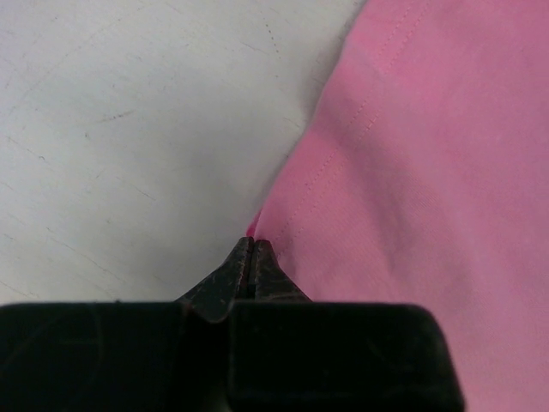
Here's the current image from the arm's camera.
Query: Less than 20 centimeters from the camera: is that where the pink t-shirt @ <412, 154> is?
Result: Yes.
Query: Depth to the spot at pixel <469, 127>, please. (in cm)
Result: 14.3 centimeters.
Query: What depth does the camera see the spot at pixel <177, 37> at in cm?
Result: 14.8 centimeters.
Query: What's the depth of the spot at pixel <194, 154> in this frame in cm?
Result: 15.3 centimeters.
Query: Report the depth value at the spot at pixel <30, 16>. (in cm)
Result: 15.3 centimeters.
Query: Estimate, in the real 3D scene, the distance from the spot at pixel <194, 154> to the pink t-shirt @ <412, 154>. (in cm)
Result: 9.5 centimeters.
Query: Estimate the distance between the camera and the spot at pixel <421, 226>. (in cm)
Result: 14.6 centimeters.
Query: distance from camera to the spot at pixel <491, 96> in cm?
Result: 14.1 centimeters.
